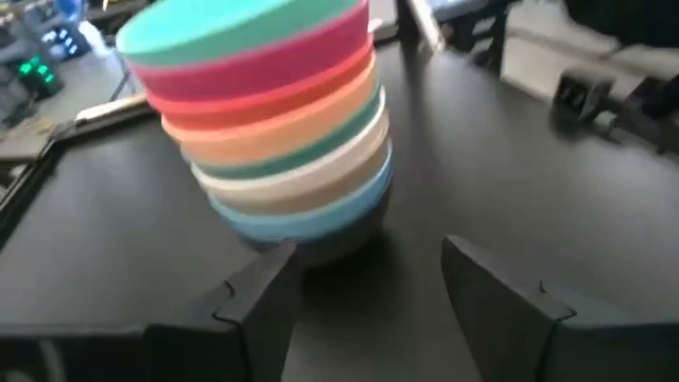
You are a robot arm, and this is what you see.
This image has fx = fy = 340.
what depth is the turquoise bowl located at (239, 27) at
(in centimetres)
14.9
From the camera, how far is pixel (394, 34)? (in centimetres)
69.4
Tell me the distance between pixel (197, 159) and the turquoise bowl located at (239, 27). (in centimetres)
8.9
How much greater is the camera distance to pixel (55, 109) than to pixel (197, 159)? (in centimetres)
290.0
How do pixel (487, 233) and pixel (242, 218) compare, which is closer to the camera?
pixel (242, 218)
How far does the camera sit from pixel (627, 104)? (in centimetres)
34.6
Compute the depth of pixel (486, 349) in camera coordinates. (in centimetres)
8.0
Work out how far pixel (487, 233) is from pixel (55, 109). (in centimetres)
401.6
